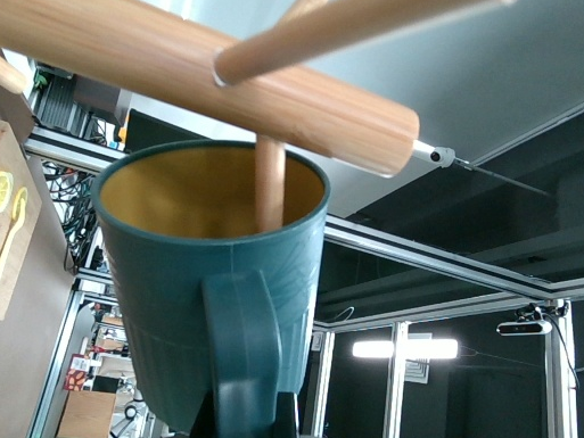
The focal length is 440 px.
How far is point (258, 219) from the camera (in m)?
0.160
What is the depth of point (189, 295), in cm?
12.3
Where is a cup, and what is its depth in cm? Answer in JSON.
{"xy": [216, 295], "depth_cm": 11.7}
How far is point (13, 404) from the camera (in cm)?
114.4
